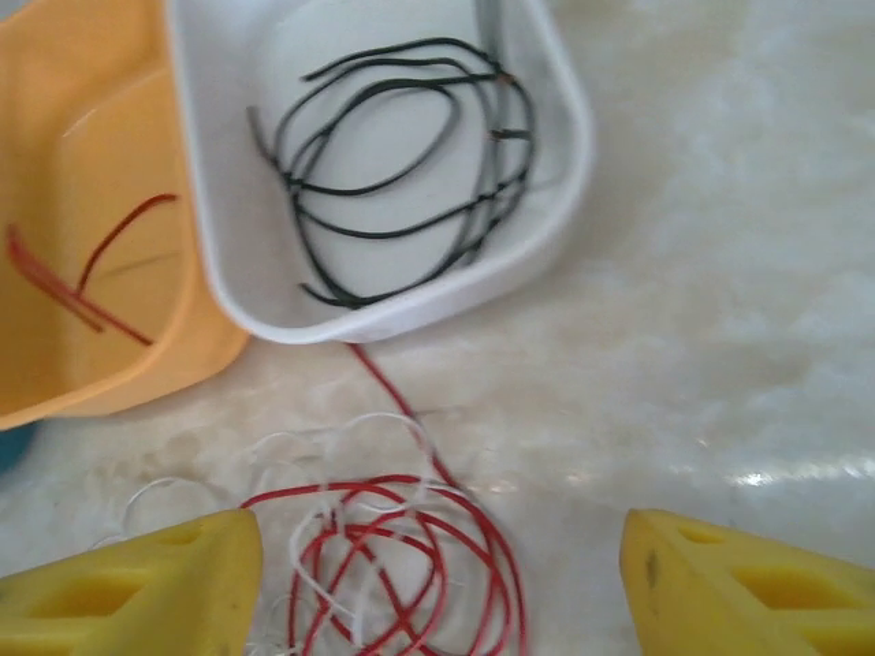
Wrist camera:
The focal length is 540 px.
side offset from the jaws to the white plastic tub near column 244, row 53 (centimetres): left 11.2
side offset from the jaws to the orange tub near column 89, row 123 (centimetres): left 23.7
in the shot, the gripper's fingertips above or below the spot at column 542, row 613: above
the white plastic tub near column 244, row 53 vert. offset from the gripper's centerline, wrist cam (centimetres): up 8.4
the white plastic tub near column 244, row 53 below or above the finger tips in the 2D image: above
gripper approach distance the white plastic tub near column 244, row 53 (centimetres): 28.2
